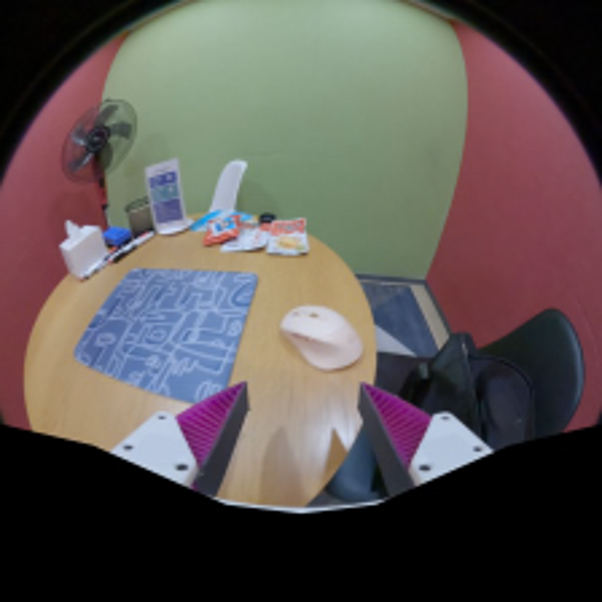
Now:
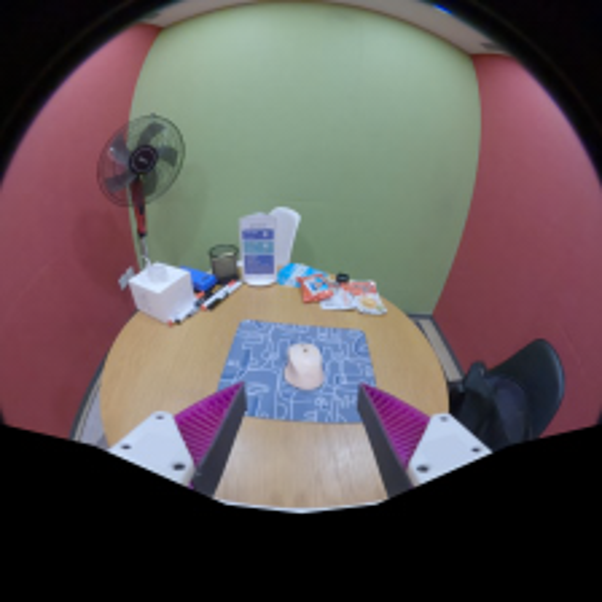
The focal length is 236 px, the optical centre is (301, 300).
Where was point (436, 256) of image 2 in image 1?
[426, 212]
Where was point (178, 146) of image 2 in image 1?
[132, 120]
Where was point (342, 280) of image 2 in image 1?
[265, 221]
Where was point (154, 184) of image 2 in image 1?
[110, 157]
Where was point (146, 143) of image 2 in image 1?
[100, 124]
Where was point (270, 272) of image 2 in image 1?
[179, 218]
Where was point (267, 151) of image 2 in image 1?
[223, 109]
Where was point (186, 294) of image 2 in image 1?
[97, 249]
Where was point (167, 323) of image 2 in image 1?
[80, 279]
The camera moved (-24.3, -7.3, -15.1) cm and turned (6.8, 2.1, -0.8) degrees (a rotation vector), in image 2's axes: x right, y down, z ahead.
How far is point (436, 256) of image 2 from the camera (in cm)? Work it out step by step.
Same point in image 1: (426, 212)
Lens distortion: too large to triangulate
Depth ≈ 150.5 cm
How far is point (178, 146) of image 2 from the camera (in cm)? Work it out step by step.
Same point in image 1: (132, 120)
Lens distortion: too large to triangulate
Depth ≈ 80.8 cm
